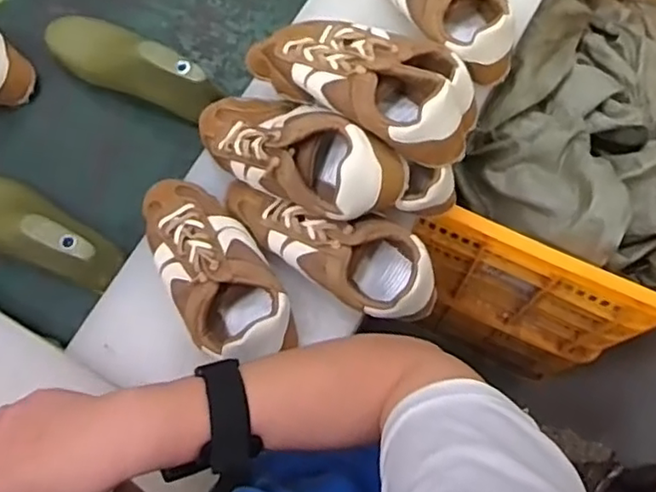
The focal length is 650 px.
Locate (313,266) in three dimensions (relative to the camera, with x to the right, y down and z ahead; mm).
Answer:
(-14, 19, 618)

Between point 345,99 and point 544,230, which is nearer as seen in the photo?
point 345,99

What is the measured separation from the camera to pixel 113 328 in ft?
2.16

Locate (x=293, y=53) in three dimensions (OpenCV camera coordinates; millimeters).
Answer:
(-34, -186, 626)

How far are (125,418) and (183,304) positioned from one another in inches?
10.10

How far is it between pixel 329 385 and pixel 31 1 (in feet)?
2.40

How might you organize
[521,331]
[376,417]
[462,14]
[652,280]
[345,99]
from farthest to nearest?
[521,331]
[652,280]
[462,14]
[345,99]
[376,417]

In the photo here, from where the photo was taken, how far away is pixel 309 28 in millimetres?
712

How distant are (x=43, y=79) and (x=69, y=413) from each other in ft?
1.86

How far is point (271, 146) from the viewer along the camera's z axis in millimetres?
613

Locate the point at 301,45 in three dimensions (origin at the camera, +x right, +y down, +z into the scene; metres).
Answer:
(-0.026, -0.194, 0.630)

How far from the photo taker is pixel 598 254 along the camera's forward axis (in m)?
0.79

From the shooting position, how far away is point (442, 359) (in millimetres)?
411

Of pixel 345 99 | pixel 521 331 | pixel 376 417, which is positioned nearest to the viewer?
pixel 376 417

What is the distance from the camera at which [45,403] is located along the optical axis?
388 mm

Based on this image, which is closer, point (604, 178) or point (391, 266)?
point (391, 266)

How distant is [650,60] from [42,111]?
88.7 centimetres

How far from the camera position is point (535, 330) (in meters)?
1.09

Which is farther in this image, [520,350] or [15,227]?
[520,350]

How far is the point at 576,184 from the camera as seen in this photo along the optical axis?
805 mm

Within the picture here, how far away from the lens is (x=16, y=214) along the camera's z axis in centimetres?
67.0

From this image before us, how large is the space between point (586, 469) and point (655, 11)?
0.77m

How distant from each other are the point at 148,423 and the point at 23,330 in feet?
1.22
